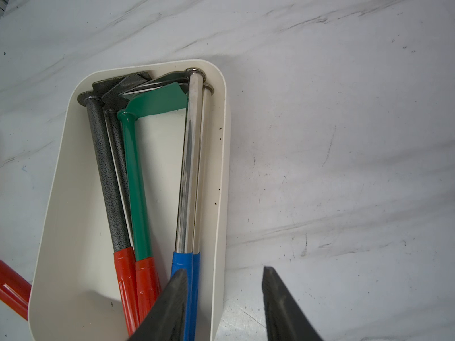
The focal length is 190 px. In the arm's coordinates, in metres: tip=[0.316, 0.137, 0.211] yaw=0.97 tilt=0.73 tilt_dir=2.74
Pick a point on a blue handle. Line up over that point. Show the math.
Blue handle: at (183, 259)
Spot straight below the gripper: (248, 242)
Offset right in the image ≈ -0.079 m
Offset up in the image ≈ -0.016 m
Image right, in the arm's axes = (cos(yaw), sin(yaw)) = (cos(0.97), sin(0.97)) = (0.565, 0.825)
Image up, in the arm's axes = (-sin(yaw), cos(yaw)) = (-0.825, 0.565)
Move = offset right × image right + offset up × image up = -0.079 × (0.565, 0.825) + (-0.016) × (-0.825, 0.565) = (-0.031, -0.074) m
New position = tip + move = (0.316, 0.137) + (-0.031, -0.074) = (0.285, 0.063) m
Length of the move = √((-0.031)² + (-0.074)²) = 0.080 m
Lined up already (within 0.02 m)? 0.080 ≥ 0.02, so no
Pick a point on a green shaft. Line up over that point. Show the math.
Green shaft: at (139, 211)
Spot straight below the gripper: (248, 242)
Offset right in the image ≈ -0.158 m
Offset up in the image ≈ 0.041 m
Image right, in the arm's axes = (cos(yaw), sin(yaw)) = (cos(0.97), sin(0.97)) = (0.565, 0.825)
Image up, in the arm's axes = (-sin(yaw), cos(yaw)) = (-0.825, 0.565)
Move = offset right × image right + offset up × image up = -0.158 × (0.565, 0.825) + 0.041 × (-0.825, 0.565) = (-0.123, -0.107) m
New position = tip + move = (0.316, 0.137) + (-0.123, -0.107) = (0.193, 0.030) m
Length of the move = √((-0.123)² + (-0.107)²) = 0.163 m
Lined up already (within 0.02 m)? 0.163 ≥ 0.02, so no
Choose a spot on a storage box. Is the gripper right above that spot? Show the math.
Storage box: at (75, 307)
Spot straight below the gripper: (248, 242)
Offset right in the image ≈ -0.268 m
Offset up in the image ≈ -0.092 m
Image right, in the arm's axes = (cos(yaw), sin(yaw)) = (cos(0.97), sin(0.97)) = (0.565, 0.825)
Image up, in the arm's axes = (-sin(yaw), cos(yaw)) = (-0.825, 0.565)
Move = offset right × image right + offset up × image up = -0.268 × (0.565, 0.825) + (-0.092) × (-0.825, 0.565) = (-0.076, -0.273) m
New position = tip + move = (0.316, 0.137) + (-0.076, -0.273) = (0.240, -0.136) m
Length of the move = √((-0.076)² + (-0.273)²) = 0.283 m
Lined up (within 0.02 m)? 0.283 ≥ 0.02, so no
